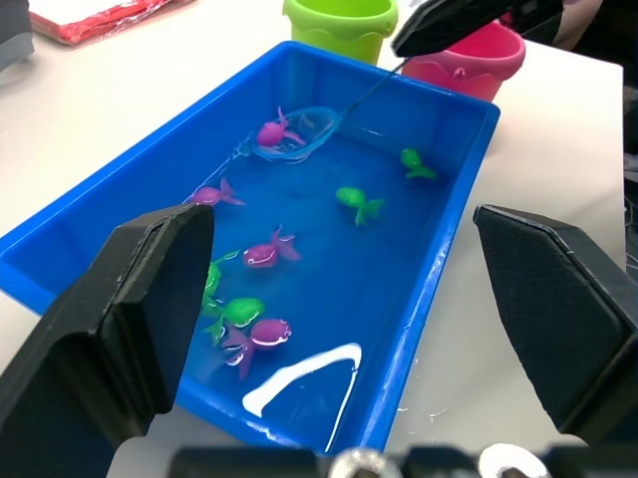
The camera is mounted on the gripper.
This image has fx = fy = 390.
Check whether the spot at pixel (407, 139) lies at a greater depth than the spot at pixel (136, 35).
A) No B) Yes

A

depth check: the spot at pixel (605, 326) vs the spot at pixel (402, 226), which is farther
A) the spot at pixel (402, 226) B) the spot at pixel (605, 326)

A

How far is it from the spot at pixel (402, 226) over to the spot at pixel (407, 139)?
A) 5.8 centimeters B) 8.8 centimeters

B

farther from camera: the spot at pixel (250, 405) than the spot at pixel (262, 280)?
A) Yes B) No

B

